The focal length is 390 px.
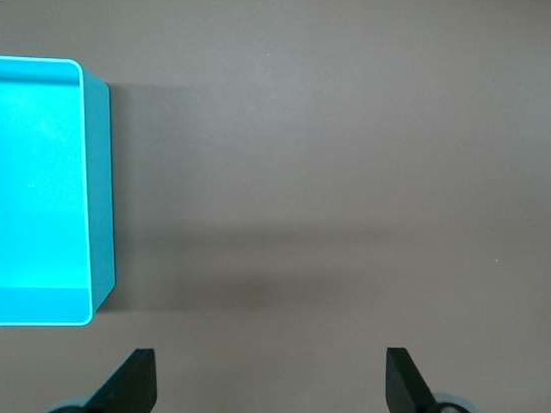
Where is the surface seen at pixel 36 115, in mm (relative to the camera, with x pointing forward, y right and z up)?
(542, -323, 124)

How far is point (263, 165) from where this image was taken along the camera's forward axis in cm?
56.7

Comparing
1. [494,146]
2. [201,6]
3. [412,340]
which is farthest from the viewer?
[412,340]

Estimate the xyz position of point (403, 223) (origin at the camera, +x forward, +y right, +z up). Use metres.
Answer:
(0.588, 0.197, -0.026)

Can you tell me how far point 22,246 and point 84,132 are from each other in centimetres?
22.5

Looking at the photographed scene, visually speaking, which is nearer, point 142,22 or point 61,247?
point 142,22

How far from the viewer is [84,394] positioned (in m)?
0.623

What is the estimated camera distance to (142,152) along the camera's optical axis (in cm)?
56.0

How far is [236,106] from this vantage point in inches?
21.70

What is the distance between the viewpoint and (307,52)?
0.540 m

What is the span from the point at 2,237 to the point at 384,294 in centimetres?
57.0

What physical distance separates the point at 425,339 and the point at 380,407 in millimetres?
142

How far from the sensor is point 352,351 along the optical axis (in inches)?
24.56

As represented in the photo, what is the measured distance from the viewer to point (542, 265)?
606mm

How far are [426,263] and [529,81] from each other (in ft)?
1.023

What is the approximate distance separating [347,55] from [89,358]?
59.5 cm

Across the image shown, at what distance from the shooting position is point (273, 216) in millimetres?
581

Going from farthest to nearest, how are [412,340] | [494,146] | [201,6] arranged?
[412,340], [494,146], [201,6]

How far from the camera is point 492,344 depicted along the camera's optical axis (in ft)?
2.064

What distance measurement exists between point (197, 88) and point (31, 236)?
31.8cm

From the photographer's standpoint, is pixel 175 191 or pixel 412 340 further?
pixel 412 340

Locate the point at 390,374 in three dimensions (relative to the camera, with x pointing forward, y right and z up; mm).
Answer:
(143, 43, -63)

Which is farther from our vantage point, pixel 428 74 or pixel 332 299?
pixel 332 299
